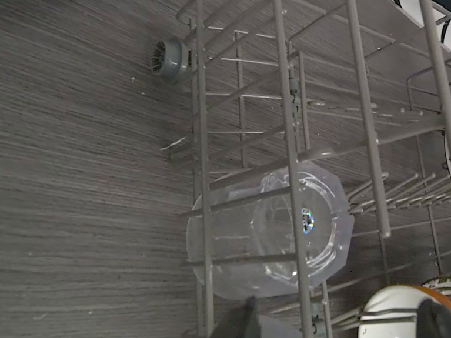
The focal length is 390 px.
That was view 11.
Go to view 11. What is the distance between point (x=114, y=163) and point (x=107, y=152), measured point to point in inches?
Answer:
~0.3 inches
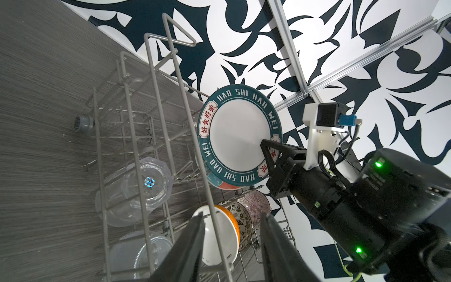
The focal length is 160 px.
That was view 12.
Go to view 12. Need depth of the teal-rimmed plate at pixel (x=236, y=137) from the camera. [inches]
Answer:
~13.7 inches
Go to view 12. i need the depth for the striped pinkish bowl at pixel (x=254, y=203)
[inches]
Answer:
~18.7 inches
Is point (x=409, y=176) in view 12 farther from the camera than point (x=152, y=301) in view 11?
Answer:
no
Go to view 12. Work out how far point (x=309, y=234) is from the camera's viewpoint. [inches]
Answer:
~26.8 inches
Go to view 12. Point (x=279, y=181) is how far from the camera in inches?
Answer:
~9.1 inches
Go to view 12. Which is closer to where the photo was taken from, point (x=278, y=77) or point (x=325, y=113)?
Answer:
point (x=325, y=113)
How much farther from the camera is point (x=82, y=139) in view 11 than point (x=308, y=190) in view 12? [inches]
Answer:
3.6 inches
